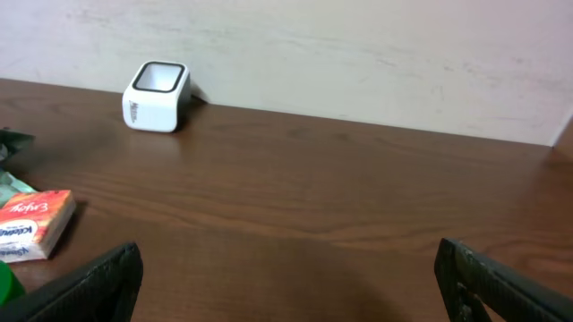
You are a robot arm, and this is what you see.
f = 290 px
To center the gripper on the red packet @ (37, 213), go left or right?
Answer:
It's left for the red packet @ (37, 213).
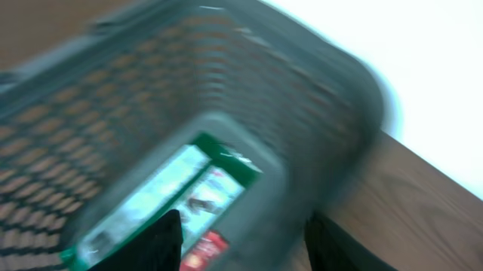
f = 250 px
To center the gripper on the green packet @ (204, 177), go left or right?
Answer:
It's left for the green packet @ (204, 177).
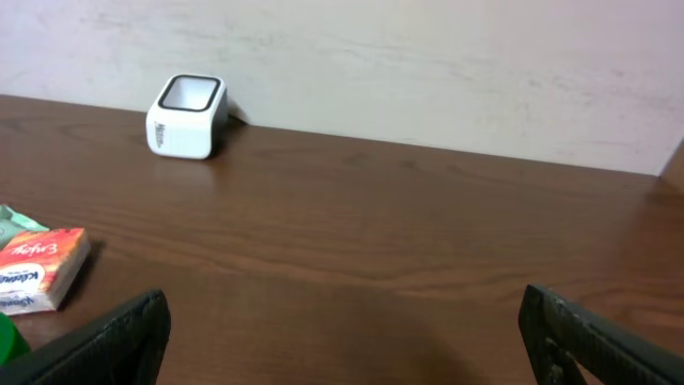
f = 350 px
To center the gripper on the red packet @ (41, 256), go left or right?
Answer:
It's left for the red packet @ (41, 256).
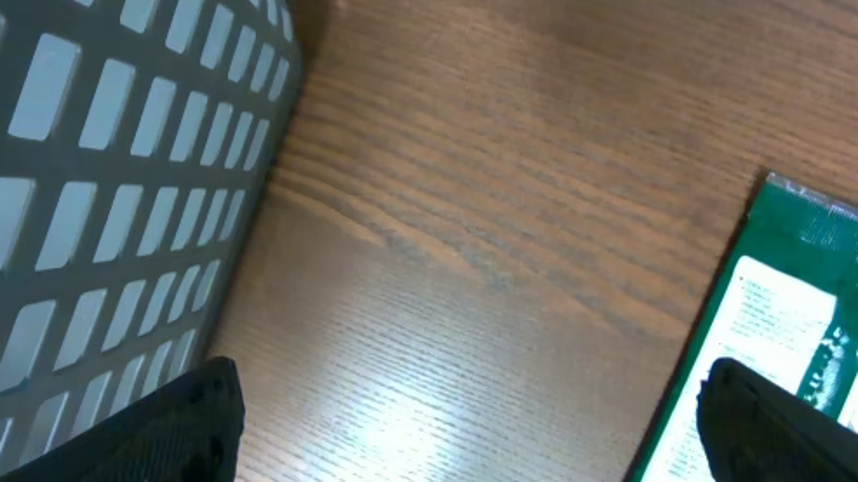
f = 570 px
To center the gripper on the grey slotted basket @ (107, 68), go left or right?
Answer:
It's left for the grey slotted basket @ (107, 68).
